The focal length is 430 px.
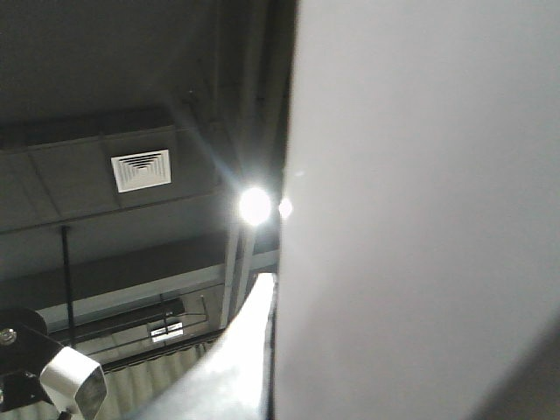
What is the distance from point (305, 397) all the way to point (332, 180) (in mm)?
35

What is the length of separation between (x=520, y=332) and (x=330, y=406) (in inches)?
1.38

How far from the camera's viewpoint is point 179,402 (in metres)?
0.063

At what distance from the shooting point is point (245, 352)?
0.262 ft

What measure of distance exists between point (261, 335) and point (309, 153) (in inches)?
1.77

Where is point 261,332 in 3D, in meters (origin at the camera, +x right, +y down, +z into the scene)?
(-0.004, 0.028, 0.087)

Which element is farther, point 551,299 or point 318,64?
point 318,64

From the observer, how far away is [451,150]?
0.120 feet

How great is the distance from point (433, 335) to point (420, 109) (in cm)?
2.1

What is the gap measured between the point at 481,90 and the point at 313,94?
2.4 centimetres

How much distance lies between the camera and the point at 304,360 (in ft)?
0.217

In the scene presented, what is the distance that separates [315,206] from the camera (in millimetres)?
56

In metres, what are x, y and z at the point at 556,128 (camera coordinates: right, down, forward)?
(0.032, -0.008, 0.050)

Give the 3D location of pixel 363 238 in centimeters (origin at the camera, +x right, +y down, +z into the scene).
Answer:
(0.9, 0.5, 4.8)

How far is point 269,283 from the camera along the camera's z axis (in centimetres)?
11.1

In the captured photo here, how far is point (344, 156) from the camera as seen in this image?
49 mm

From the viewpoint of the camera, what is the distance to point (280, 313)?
7.4cm

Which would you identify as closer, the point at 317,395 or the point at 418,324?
the point at 418,324

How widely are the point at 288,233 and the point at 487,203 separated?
0.035 metres

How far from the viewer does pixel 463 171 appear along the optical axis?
36 mm

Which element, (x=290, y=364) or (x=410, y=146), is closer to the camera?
(x=410, y=146)
